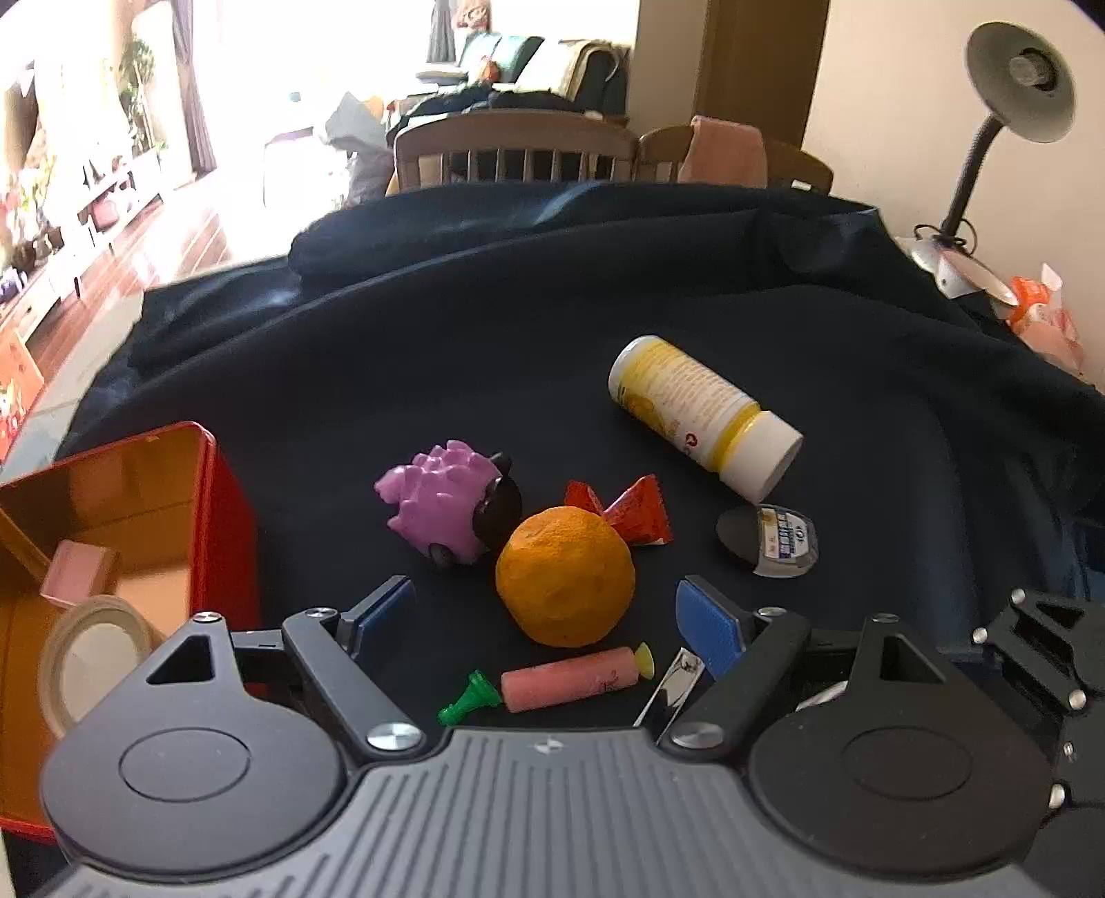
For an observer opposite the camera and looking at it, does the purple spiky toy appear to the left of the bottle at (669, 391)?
no
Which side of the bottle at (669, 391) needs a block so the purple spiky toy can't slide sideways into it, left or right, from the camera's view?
left
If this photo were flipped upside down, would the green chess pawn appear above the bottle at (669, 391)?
yes
